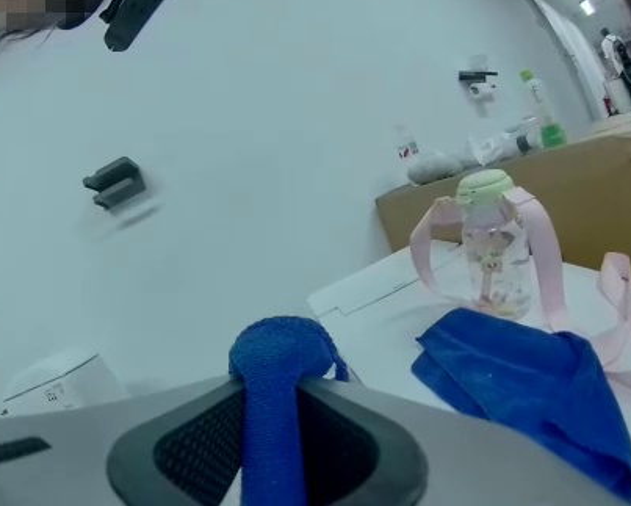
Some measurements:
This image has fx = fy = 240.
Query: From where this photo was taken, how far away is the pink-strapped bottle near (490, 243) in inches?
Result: About 9.9 inches.
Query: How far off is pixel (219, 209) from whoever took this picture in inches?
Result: About 28.7 inches.
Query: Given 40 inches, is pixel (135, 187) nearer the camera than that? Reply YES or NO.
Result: YES.
